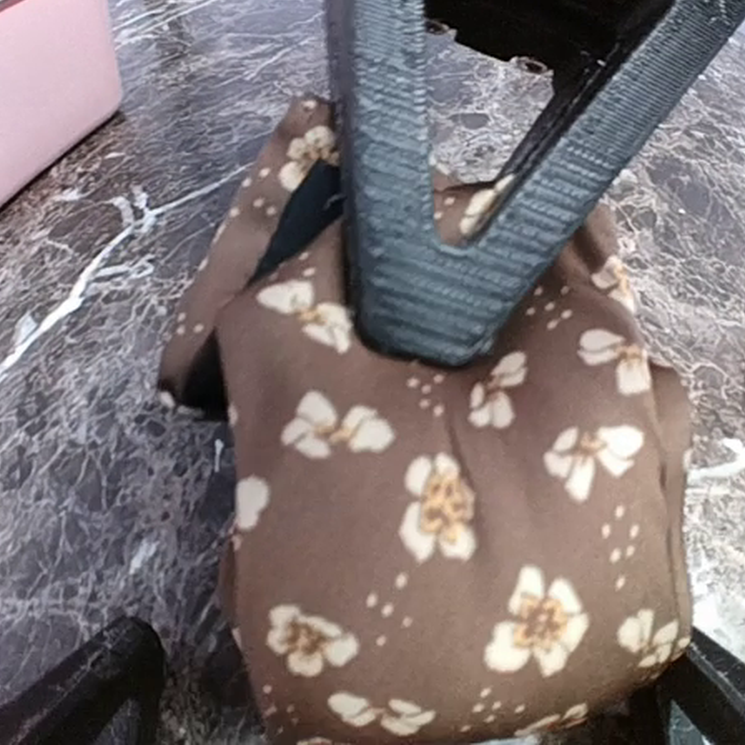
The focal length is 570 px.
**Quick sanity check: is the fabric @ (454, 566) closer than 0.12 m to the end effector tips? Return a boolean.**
true

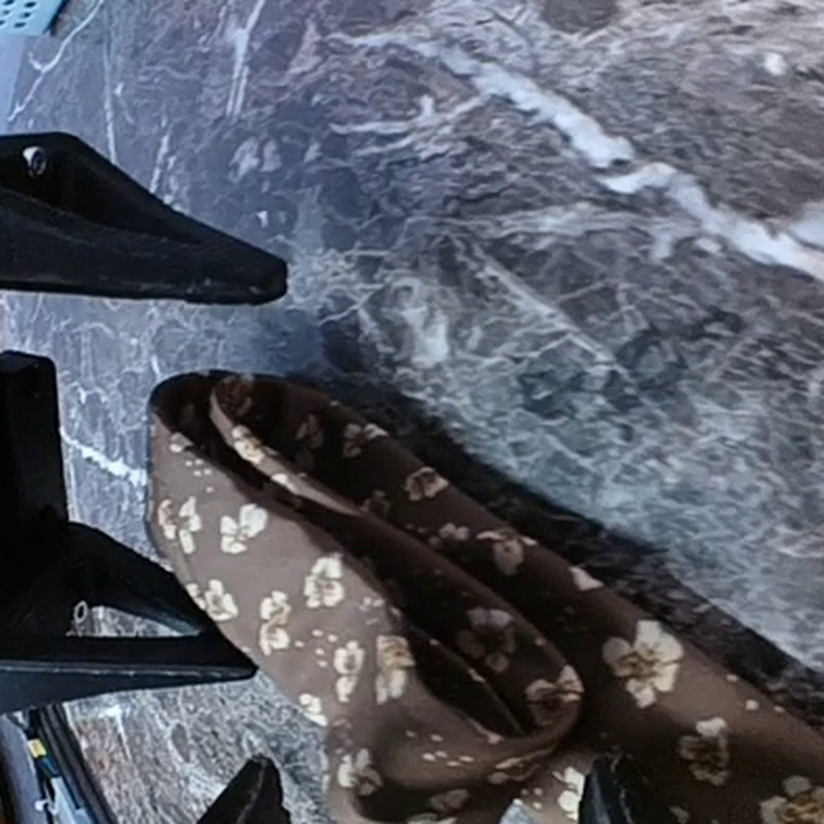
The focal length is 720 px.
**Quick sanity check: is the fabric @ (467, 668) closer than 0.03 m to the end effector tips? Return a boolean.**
true

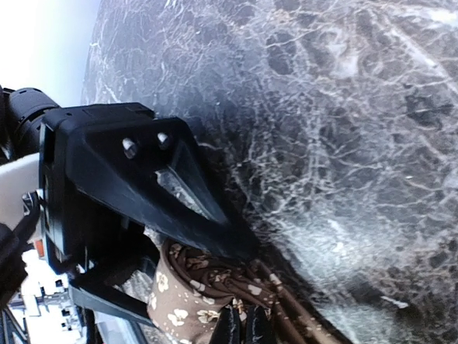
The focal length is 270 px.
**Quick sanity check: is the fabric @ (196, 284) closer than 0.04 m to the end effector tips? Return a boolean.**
true

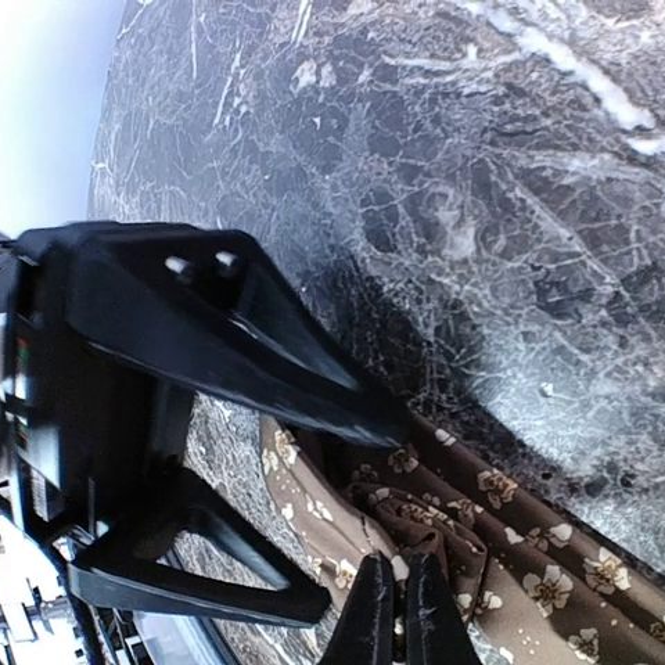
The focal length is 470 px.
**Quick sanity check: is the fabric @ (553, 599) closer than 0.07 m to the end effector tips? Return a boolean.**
true

